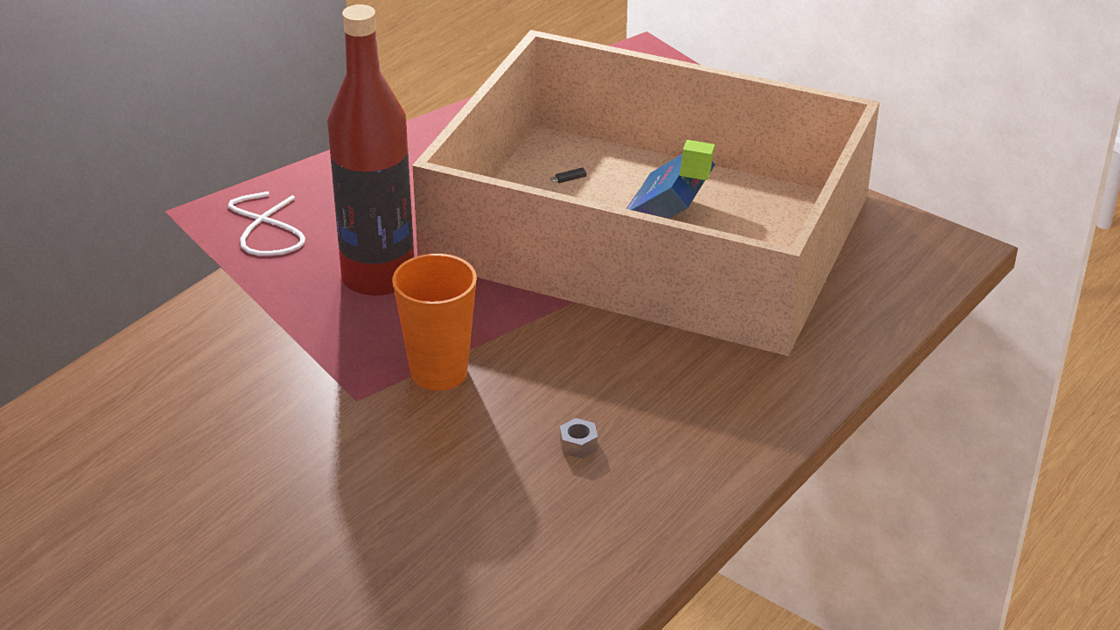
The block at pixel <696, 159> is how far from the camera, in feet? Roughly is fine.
6 feet
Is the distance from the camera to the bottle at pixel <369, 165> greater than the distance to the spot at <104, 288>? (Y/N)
N
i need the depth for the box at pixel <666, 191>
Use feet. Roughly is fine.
6 feet
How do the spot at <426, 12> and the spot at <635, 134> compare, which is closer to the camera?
the spot at <635, 134>
